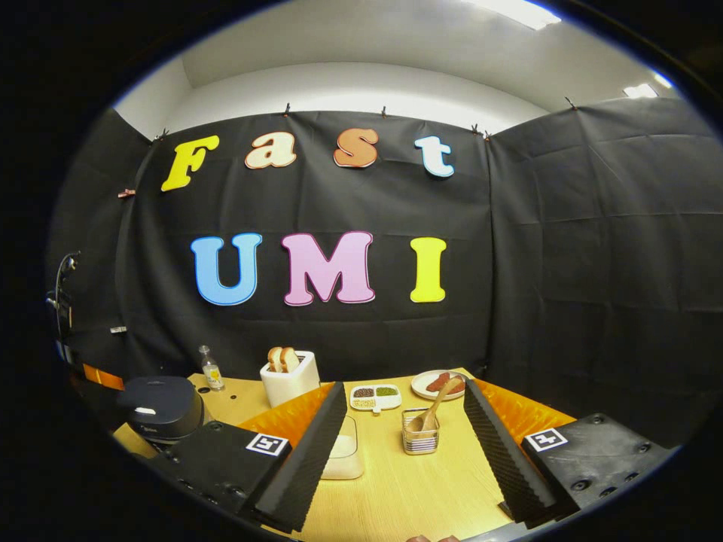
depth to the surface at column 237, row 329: 89 centimetres
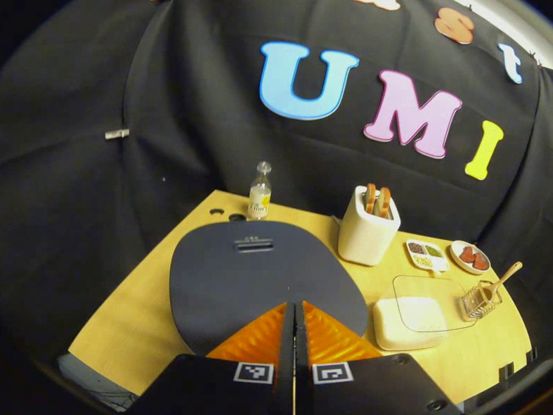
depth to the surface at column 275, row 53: 58 centimetres
